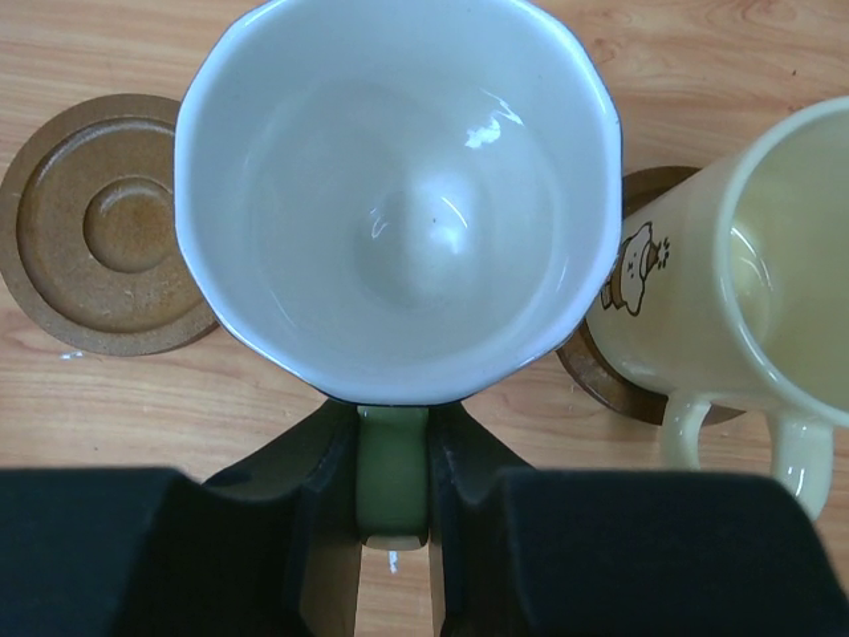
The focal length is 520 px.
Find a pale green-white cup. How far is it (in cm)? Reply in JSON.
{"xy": [398, 199], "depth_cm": 12.4}
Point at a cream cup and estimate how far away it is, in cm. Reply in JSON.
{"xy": [783, 266], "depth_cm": 19.0}
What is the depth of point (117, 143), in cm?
21.3
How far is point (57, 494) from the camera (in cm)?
3.2
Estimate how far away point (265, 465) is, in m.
0.08
